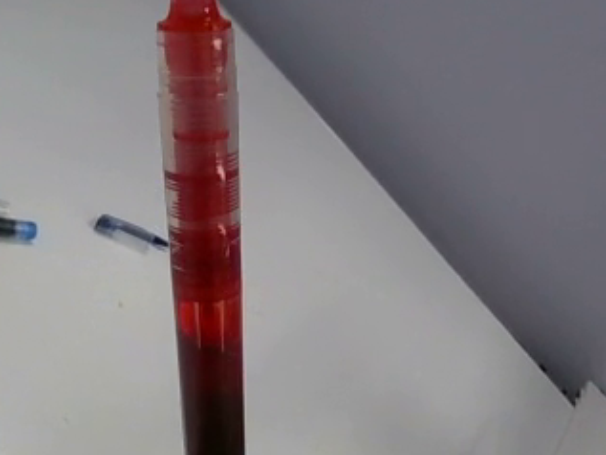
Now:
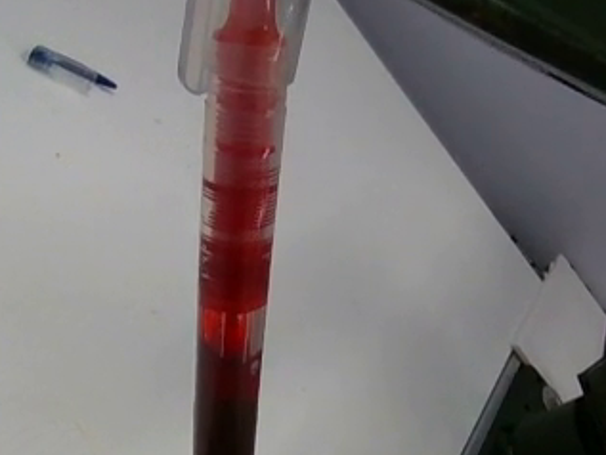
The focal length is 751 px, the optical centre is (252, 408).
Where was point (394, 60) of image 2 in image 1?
[417, 211]
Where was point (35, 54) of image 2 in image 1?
[101, 221]
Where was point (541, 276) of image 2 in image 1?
[573, 402]
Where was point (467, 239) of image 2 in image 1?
[497, 369]
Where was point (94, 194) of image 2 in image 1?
[152, 337]
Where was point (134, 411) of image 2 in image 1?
out of view
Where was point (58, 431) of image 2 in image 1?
out of view
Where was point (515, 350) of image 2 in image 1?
out of view
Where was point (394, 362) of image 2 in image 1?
out of view
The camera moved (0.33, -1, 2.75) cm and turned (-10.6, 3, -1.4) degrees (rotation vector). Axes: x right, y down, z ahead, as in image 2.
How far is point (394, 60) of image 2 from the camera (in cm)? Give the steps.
Same point in image 1: (417, 211)
Lens distortion: small
Without the rotation = (417, 211) rotated by (10.6, -3, 1.4) degrees = (393, 60)
Disparity in x = 393 - 394 = -1 px, too small to triangulate
Depth by eye ≈ 70.3 cm
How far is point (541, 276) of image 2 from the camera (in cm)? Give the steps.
Same point in image 1: (573, 402)
Lens distortion: small
Without the rotation = (573, 402) rotated by (10.6, -3, 1.4) degrees = (534, 270)
Disparity in x = 534 - 541 = -7 px, too small to triangulate
Depth by eye ≈ 71.3 cm
